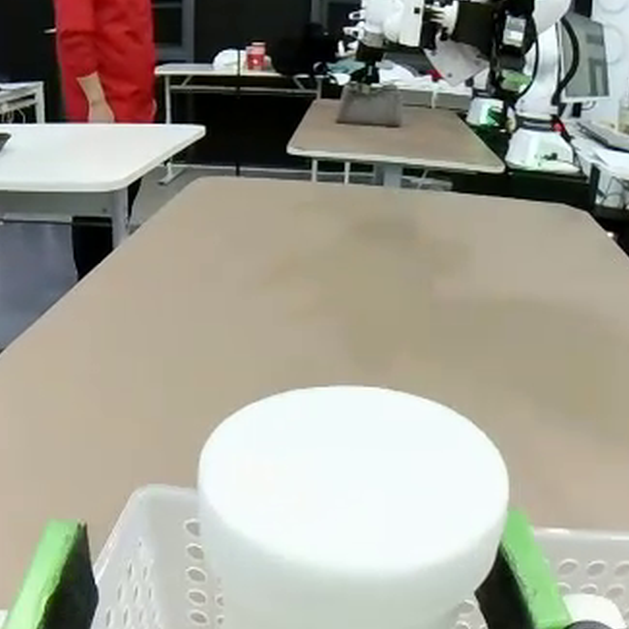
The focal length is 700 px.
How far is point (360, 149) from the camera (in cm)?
186.7
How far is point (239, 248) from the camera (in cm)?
75.0
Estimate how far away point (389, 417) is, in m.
0.122
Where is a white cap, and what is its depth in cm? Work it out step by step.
Location: (353, 500)
Opposite edges: (200, 511), (504, 511)
Span in pixels = 504 - 200 = 304 px
Physical span: about 4.6 cm
Depth = focal length * physical span / span in pixels = 700 * 4.6 / 304 = 10.6 cm
